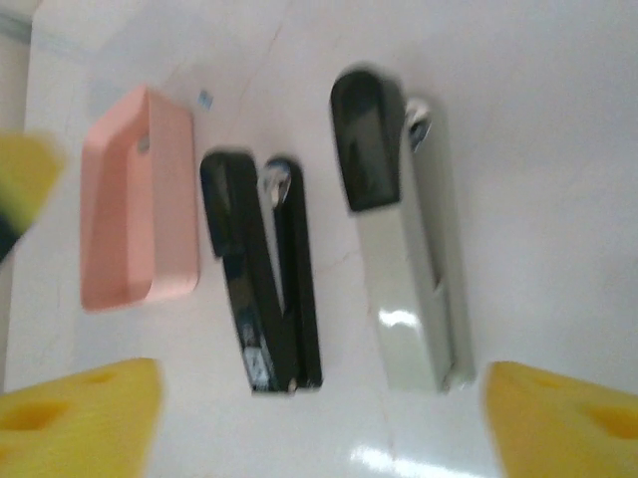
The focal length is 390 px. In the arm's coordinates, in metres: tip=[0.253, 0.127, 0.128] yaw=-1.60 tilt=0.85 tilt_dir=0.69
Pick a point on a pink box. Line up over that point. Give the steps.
Pink box: pixel (138, 206)
Where the gripper would land: (469, 337)
Gap right in the image ≈ -0.317 m
Gap up in the image ≈ 0.106 m
Image right, in the arm's axes = (cos(yaw), sin(yaw)) = (cos(-1.60), sin(-1.60)) = (-0.029, -1.000)
Image up, in the arm's axes = (-sin(yaw), cos(yaw)) = (1.000, -0.029)
Move = gap right * image right + gap up * image up = -0.317 * (-0.029, -1.000) + 0.106 * (1.000, -0.029) = (0.115, 0.314) m
Target = tip + move = (0.253, 0.127) + (0.115, 0.314) = (0.368, 0.441) m
Distance to move = sqrt(0.115^2 + 0.314^2) = 0.334 m
Lined up before the move (within 0.02 m)? 0.334 >= 0.02, so no
